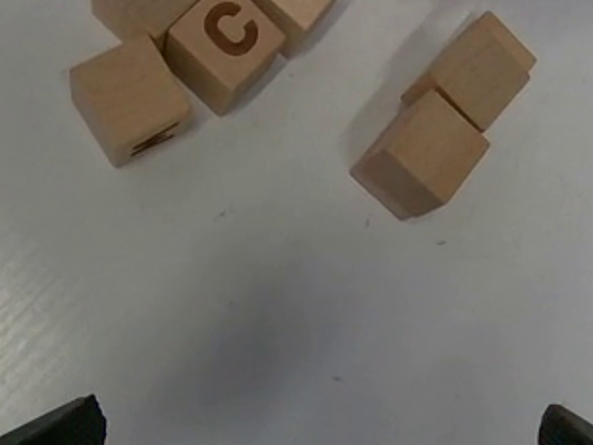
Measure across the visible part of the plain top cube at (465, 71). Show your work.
Physical size ≈ 2.9 cm
Edges: (444, 52), (504, 106)
Size in pixels = √((504 − 444)² + (106 − 52)²) = 81 px
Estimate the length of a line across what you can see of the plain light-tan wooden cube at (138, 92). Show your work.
Physical size ≈ 3.3 cm
Edges: (87, 122), (173, 73)
Size in pixels = √((173 − 87)² + (122 − 73)²) = 99 px
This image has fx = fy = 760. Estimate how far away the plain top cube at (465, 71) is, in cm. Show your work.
Distance = focal length × physical size / size in pixels = 760 × 2.9 / 81 = 27.2 cm
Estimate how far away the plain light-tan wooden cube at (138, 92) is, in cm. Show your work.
Distance = focal length × physical size / size in pixels = 760 × 3.3 / 99 = 25.3 cm
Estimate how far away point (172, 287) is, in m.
0.281
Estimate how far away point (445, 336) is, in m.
0.313
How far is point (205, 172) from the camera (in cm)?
28.6
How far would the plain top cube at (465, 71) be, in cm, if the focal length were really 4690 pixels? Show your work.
Distance = focal length × physical size / size in pixels = 4690 × 2.9 / 81 = 167.9 cm
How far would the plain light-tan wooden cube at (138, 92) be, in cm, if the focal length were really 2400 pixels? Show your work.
Distance = focal length × physical size / size in pixels = 2400 × 3.3 / 99 = 80.0 cm
